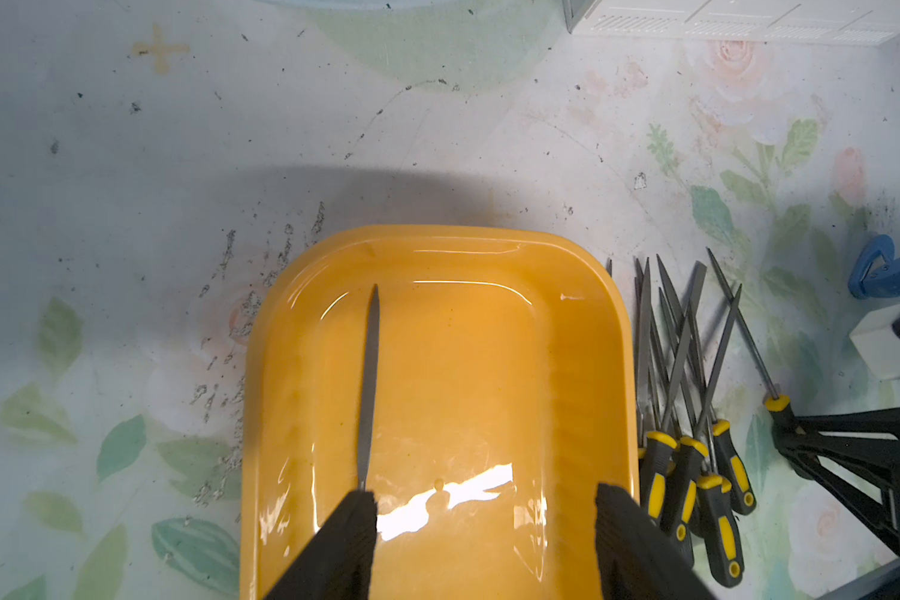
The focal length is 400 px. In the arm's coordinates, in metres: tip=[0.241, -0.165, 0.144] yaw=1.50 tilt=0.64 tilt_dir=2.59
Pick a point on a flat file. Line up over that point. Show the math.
Flat file: pixel (370, 379)
Where the gripper would land: (404, 387)
Error right in the image ≈ -0.018 m
Error up in the image ≈ 0.006 m
Image right, in the arm's axes = (cos(yaw), sin(yaw)) = (cos(1.50), sin(1.50)) = (0.071, 0.997)
Image up, in the arm's axes = (-sin(yaw), cos(yaw)) = (-0.997, 0.071)
Move = error right · image right + error up · image up = -0.018 · (0.071, 0.997) + 0.006 · (-0.997, 0.071) = (-0.007, -0.018) m
Goal = tip + move = (0.241, -0.165) + (-0.007, -0.018) = (0.234, -0.183) m
Length of the move = √((-0.007)² + (-0.018)²) = 0.019 m
Lined up before the move (within 0.02 m)? 0.019 < 0.02, so yes
